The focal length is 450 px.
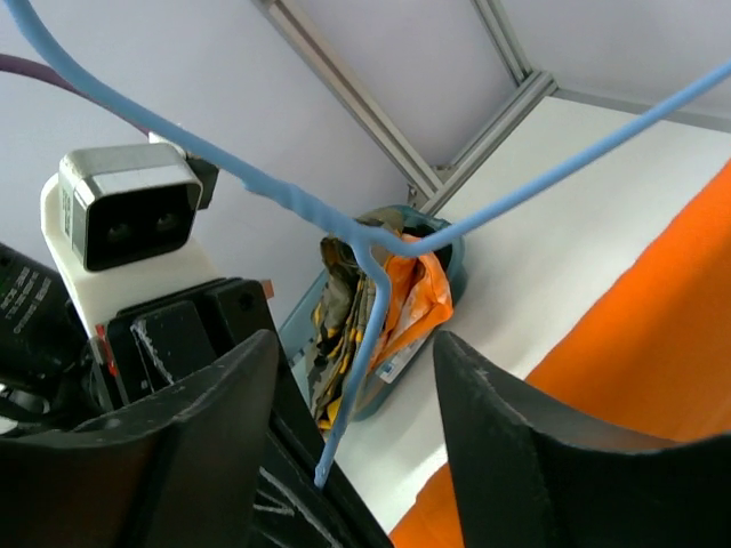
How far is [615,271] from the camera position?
56.2cm

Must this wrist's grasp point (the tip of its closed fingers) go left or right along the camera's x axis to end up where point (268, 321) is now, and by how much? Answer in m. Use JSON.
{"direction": "left", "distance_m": 0.037}

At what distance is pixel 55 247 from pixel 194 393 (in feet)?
0.375

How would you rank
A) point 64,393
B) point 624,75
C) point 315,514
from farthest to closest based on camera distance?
point 624,75
point 64,393
point 315,514

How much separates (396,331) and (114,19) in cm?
52.5

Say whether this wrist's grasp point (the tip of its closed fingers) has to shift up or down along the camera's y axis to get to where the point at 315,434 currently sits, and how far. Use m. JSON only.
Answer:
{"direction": "down", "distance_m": 0.039}

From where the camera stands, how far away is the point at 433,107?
0.807 m

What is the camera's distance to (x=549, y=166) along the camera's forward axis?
2.352ft

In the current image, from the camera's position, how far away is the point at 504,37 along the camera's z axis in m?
0.788

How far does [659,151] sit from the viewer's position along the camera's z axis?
609 mm

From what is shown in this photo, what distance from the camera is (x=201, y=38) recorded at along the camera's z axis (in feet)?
1.940

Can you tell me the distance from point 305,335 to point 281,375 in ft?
2.056

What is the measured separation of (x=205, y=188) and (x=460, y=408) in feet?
0.434

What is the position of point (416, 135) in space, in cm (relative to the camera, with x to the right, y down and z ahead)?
(9.3, -26.1, 81.8)

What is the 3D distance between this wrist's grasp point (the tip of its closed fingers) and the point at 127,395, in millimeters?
85

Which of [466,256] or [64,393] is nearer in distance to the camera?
[64,393]

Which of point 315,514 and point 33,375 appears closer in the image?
point 315,514

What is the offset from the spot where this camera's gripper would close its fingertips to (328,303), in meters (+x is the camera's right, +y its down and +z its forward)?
(-0.055, 0.020, 0.558)

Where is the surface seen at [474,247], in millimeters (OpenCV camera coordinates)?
(177, -50, 728)

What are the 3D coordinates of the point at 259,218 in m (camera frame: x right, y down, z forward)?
(-0.178, -0.100, 0.753)

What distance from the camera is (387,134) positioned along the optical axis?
2.408ft

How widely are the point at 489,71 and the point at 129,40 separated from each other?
0.595 metres

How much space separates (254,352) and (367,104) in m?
0.643

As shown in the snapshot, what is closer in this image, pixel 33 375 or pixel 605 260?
pixel 33 375

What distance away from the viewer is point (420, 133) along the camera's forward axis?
32.35 inches

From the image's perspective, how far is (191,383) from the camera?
0.096 m

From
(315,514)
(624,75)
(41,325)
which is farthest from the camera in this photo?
(624,75)
